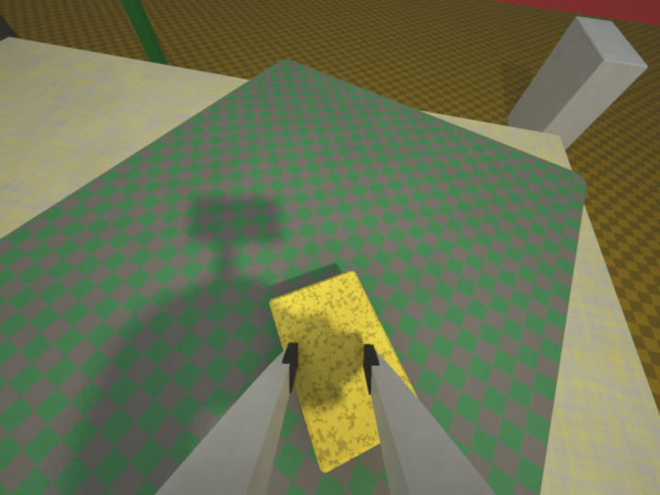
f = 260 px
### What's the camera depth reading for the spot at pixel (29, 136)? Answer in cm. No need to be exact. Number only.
28

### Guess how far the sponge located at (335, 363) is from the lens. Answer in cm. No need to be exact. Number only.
15

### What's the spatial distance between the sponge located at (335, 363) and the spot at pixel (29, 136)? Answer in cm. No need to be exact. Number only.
39

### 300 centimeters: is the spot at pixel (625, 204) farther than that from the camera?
no

